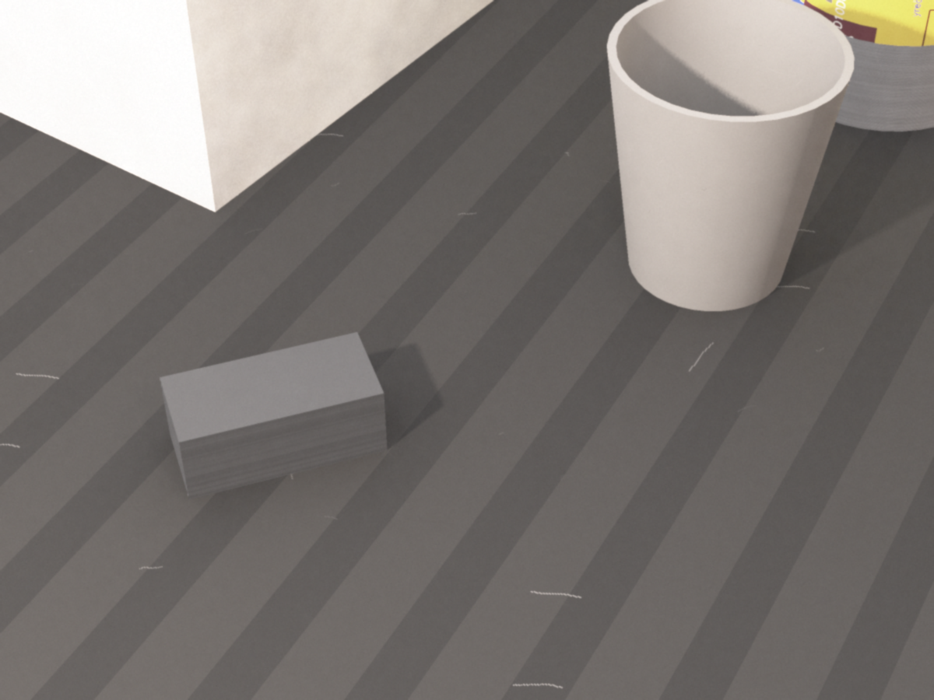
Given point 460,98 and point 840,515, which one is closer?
point 840,515

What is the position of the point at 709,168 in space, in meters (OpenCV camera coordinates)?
(0.078, -0.059, 0.538)

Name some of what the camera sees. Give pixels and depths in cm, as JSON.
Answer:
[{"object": "block", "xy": [274, 414], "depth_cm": 51.7}]

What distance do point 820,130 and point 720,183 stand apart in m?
0.04

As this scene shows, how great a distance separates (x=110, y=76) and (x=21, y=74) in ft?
0.18

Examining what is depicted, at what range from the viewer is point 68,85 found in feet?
2.12

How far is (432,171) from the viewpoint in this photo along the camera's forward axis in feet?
2.14

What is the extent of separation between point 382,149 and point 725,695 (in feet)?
0.93

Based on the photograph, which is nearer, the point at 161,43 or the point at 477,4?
the point at 161,43

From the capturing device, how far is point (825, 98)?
1.739 ft

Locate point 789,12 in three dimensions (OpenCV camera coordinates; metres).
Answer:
(0.111, -0.116, 0.573)

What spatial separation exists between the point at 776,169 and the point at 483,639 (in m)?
0.18

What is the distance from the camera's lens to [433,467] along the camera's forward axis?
1.758ft

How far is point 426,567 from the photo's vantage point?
50.5 cm

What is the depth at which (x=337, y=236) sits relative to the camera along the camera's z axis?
623 millimetres

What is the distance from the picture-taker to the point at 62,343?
0.58m

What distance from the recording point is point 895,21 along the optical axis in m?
0.64

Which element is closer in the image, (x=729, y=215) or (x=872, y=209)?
(x=729, y=215)
